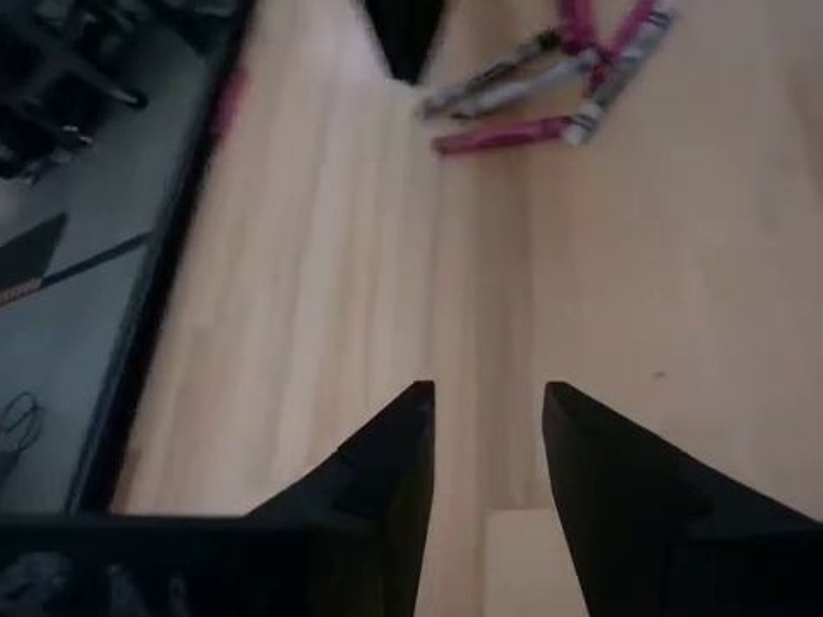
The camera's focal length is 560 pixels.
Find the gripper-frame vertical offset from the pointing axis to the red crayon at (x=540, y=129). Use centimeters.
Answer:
4.7 cm up
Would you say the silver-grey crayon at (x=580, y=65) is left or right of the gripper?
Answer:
right
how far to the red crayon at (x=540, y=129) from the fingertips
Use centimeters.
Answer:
19.5 cm
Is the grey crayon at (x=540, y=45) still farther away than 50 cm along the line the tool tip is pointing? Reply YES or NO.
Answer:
NO
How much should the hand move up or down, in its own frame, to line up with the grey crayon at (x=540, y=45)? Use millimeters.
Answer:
89 mm up
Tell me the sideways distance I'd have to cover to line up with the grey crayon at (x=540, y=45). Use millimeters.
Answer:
40 mm to the right
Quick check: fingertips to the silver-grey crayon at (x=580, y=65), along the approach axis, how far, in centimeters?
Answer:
20.5 cm
